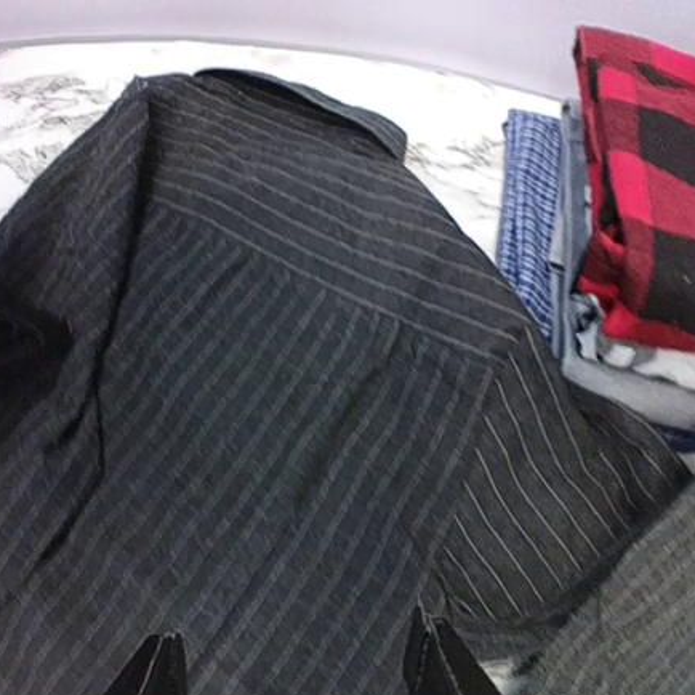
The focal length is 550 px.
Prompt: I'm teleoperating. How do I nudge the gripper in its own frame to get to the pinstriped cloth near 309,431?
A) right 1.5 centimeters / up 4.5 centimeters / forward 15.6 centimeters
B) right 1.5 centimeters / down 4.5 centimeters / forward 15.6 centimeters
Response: B) right 1.5 centimeters / down 4.5 centimeters / forward 15.6 centimeters

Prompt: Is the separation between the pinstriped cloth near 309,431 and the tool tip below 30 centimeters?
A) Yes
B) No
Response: A) Yes

